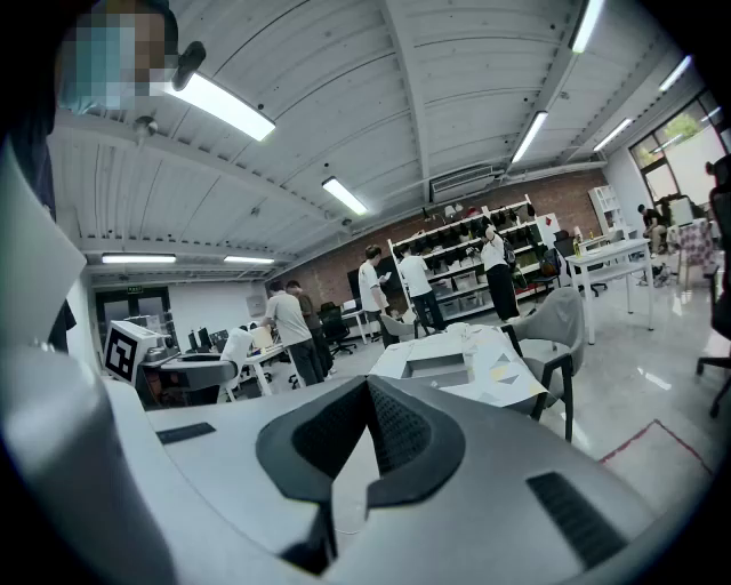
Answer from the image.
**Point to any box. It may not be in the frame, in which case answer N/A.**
(436,369)

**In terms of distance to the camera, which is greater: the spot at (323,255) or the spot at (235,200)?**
the spot at (323,255)

